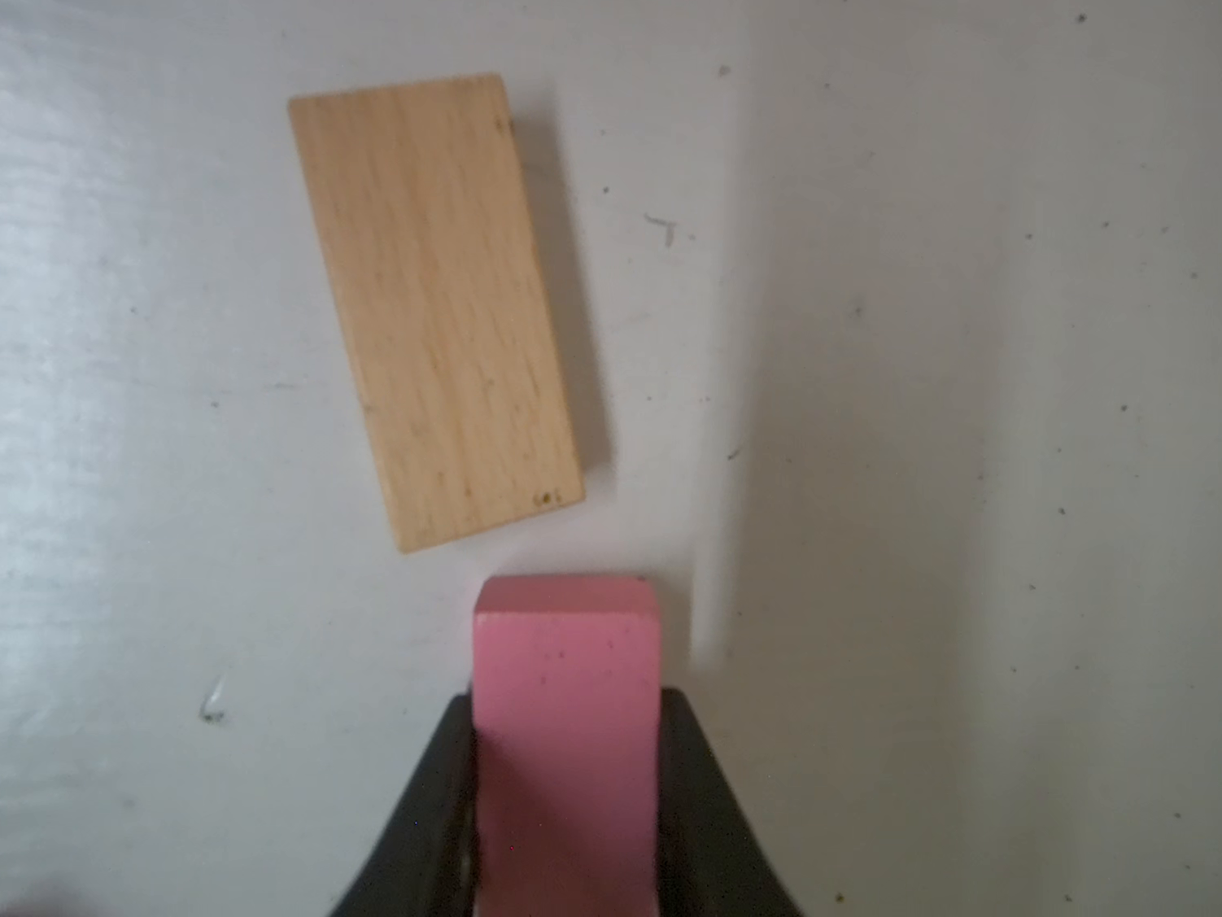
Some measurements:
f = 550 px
Input: Width of the plain wood block near (435, 312) please. Answer in inches.
Output: 1.2
Input: Let me check the distance from the plain wood block near (435, 312) to the pink block near (565, 659). Answer in inches.
Output: 2.1
Input: Looking at this photo, what's the depth of the pink block near (565, 659)? Answer in inches.
Output: 3.3
